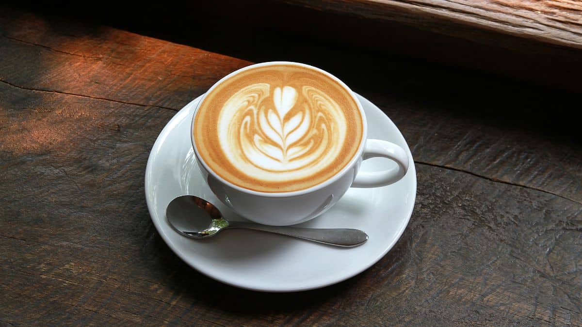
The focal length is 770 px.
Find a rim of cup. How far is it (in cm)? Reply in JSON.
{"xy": [284, 194], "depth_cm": 41.8}
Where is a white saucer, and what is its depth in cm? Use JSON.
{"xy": [273, 249], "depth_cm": 45.5}
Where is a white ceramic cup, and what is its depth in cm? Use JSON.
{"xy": [314, 194], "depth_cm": 42.5}
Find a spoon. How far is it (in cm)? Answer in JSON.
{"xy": [213, 222], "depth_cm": 46.2}
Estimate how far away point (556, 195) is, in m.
0.514
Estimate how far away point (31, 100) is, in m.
0.564
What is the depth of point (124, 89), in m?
0.570
